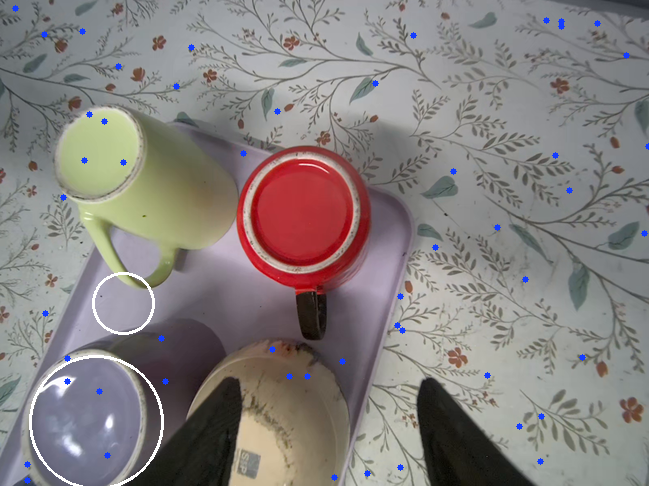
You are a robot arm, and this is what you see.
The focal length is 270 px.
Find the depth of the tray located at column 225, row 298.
246 mm
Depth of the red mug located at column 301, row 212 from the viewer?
162 mm
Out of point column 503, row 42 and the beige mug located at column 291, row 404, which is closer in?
the beige mug located at column 291, row 404
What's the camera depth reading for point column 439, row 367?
220 mm
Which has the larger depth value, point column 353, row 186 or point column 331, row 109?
point column 331, row 109
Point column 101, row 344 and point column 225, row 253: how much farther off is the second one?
87 mm
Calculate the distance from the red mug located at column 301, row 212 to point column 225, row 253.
122 mm
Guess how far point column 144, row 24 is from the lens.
301 mm
